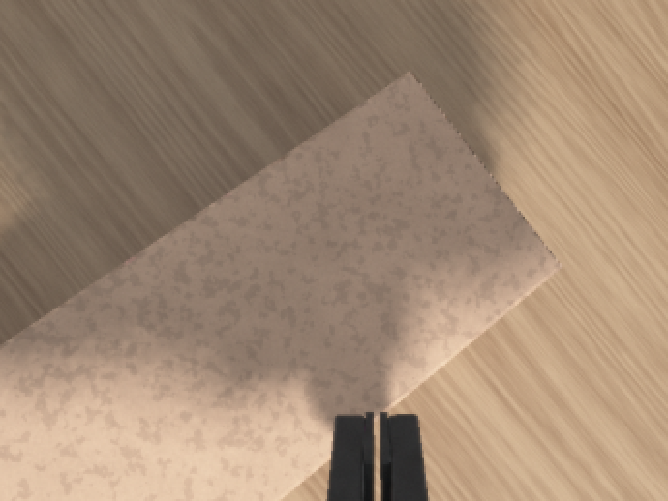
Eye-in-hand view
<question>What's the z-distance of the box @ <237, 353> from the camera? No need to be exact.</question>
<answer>0.14 meters</answer>
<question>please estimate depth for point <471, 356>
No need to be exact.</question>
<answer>0.19 meters</answer>
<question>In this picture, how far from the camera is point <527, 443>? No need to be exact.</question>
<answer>0.19 meters</answer>
